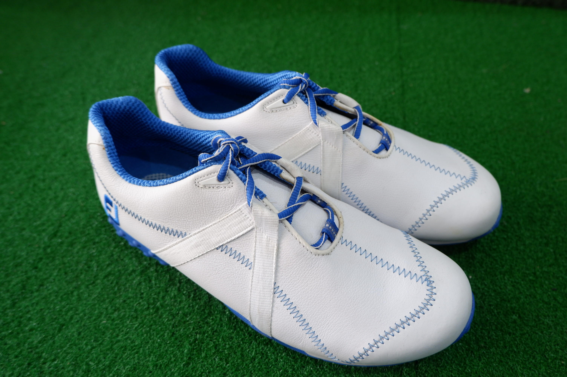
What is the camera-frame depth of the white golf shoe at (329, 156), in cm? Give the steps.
Opposite edges: (156, 58), (500, 220)
Actual size across the view: about 30.7 cm
Size in the image = sqrt((500 - 156)^2 + (220 - 58)^2) = 380 px
Focal length: about 380 px
Depth = focal length * actual size / size in the image = 380 * 30.7 / 380 = 30.7 cm
